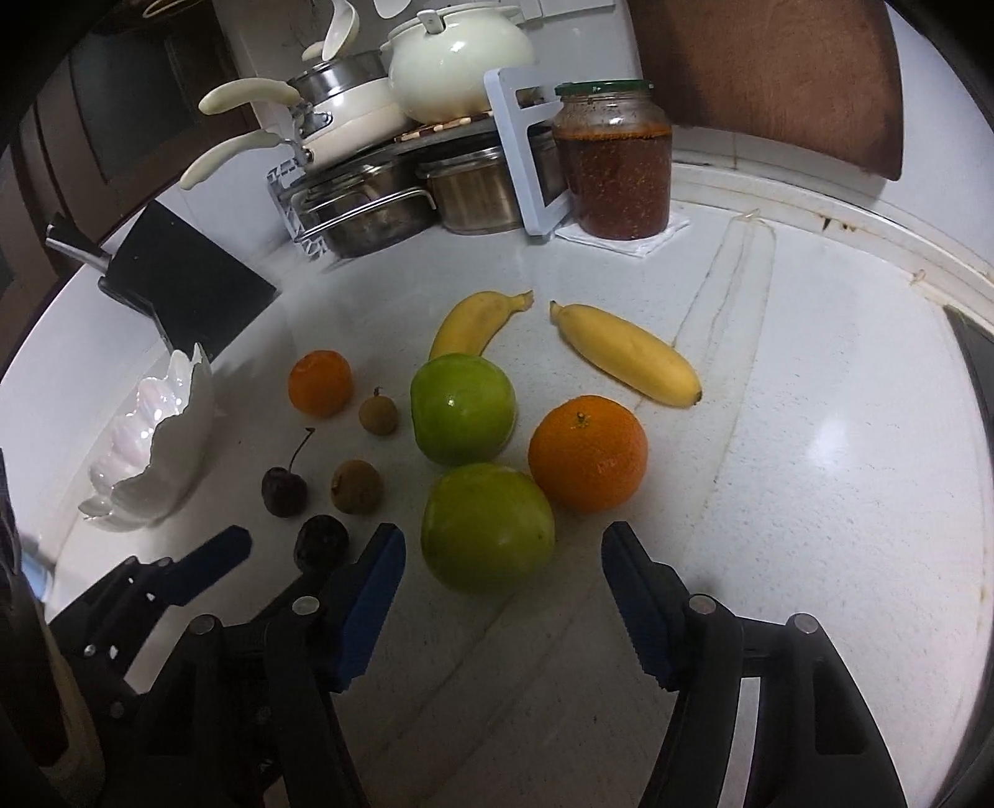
**Do you think the green fruit seen at <488, 528> is too wide for the gripper fingers if they open to 0.1 metres?**
Nope

**Which way along the image's horizontal axis does the green fruit seen at <488, 528> need to go to meet the dark fruit seen at <322, 539>? Reply with left or right.**
Left

